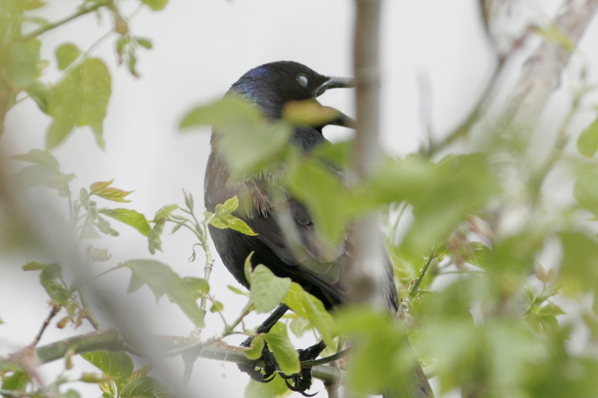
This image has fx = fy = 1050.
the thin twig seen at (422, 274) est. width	3 millimeters.
